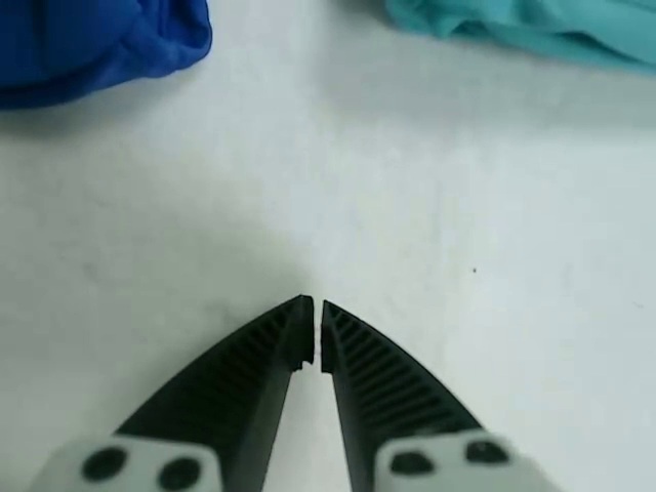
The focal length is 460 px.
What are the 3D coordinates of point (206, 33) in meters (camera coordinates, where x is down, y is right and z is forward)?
(-0.056, -0.035, 0.122)

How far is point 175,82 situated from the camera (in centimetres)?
12.5

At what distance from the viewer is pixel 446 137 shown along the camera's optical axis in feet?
0.451

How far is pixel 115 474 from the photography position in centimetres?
6.9

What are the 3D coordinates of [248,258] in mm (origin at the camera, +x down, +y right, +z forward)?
(3, -25, 130)

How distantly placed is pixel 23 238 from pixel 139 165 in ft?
0.116

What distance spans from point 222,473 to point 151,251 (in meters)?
0.071

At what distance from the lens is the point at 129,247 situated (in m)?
0.125

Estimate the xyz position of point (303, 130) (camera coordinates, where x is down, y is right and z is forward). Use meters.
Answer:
(-0.033, -0.010, 0.131)

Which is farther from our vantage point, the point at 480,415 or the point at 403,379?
the point at 480,415

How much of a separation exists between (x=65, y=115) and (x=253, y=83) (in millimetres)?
50

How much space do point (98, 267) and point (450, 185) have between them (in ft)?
0.332

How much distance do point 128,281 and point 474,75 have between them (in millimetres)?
115

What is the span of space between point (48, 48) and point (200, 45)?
0.036 m

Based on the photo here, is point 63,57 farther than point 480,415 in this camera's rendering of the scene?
No

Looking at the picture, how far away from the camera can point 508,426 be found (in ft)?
0.472

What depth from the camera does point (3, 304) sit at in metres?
0.121

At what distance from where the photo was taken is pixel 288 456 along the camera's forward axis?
0.134 meters

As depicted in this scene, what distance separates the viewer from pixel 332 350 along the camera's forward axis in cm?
11.4

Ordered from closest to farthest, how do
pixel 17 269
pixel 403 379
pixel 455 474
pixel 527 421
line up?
1. pixel 455 474
2. pixel 403 379
3. pixel 17 269
4. pixel 527 421

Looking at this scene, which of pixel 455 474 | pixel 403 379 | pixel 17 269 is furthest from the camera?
pixel 17 269

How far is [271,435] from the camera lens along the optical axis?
0.104 meters

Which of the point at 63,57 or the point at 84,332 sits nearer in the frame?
the point at 63,57
